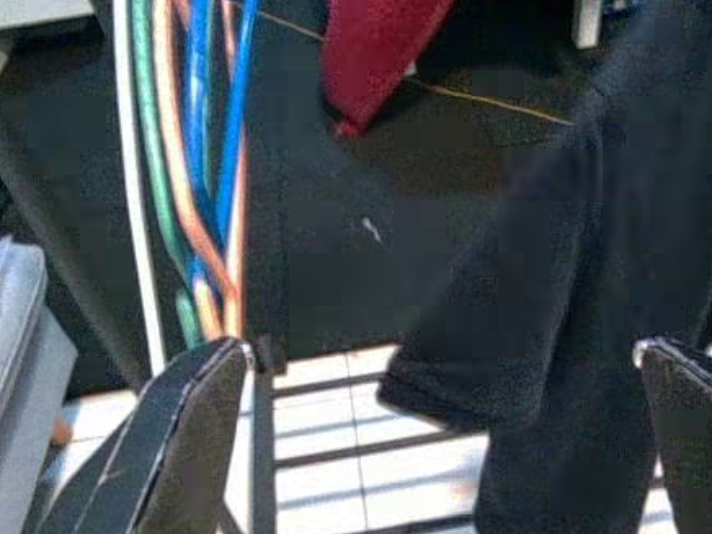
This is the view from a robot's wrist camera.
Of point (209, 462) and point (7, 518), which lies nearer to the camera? point (209, 462)
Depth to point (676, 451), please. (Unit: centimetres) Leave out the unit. 9.4
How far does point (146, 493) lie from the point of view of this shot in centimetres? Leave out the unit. 7.3
